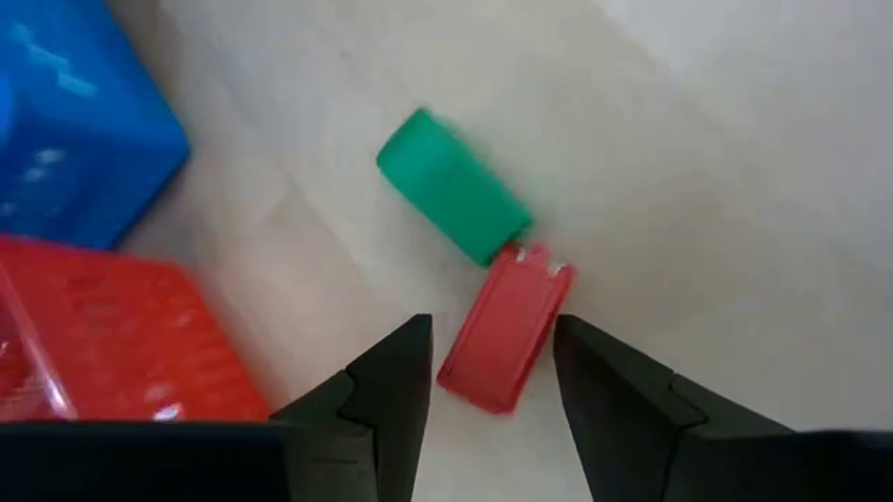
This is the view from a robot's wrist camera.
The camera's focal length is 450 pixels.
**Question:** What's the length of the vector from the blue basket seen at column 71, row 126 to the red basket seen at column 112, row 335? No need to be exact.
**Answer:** about 5 centimetres

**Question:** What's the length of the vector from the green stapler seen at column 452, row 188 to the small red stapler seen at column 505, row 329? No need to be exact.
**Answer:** about 3 centimetres

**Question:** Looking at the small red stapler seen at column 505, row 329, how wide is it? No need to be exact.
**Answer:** about 2 centimetres

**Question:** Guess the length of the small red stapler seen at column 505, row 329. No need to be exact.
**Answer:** about 4 centimetres

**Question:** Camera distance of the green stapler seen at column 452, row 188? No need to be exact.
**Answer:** about 10 centimetres

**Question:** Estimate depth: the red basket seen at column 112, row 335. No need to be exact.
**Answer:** about 11 centimetres

